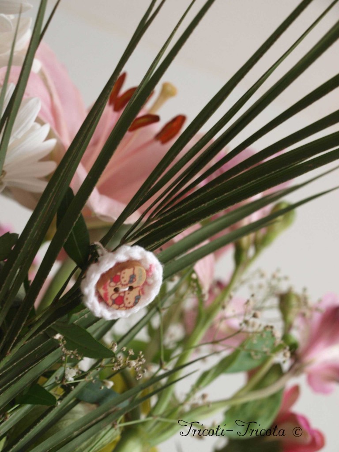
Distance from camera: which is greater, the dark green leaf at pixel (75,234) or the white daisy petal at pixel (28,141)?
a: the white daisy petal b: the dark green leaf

a

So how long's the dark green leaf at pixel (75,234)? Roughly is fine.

0.03m

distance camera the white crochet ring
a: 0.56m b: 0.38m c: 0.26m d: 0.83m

c

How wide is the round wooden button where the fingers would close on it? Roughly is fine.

0.02m

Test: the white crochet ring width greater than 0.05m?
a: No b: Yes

a

